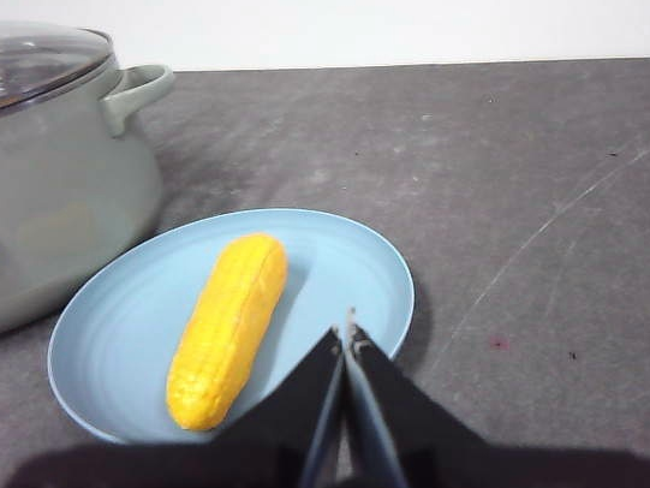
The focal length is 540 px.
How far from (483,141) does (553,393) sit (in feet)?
0.987

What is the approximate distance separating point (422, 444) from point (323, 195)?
38.5 centimetres

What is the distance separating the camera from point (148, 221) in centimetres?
38.7

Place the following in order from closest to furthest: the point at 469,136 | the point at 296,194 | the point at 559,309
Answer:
the point at 559,309 → the point at 296,194 → the point at 469,136

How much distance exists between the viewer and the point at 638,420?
24.3 centimetres

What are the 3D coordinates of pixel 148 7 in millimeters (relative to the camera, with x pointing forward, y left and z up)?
(765, 246, 330)

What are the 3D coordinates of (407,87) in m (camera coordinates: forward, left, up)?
(0.661, -0.102, 0.194)

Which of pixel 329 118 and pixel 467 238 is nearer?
pixel 467 238

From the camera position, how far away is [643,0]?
2.011 ft

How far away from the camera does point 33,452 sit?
269 millimetres

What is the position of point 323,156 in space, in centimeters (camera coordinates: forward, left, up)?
(52.1, 0.1, 8.4)

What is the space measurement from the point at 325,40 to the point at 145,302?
510 mm

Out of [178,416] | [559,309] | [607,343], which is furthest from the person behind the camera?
[559,309]

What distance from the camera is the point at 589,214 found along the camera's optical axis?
38.3cm

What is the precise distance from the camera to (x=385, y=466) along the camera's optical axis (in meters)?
0.083

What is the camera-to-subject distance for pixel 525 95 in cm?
59.1

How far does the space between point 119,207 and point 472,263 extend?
0.762ft

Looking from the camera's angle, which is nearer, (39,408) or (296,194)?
(39,408)

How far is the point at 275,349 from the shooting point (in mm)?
303

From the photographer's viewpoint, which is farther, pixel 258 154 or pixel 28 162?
pixel 258 154

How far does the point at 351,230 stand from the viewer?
366 mm

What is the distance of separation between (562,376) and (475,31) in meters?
0.536

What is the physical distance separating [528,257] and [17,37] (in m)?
0.420
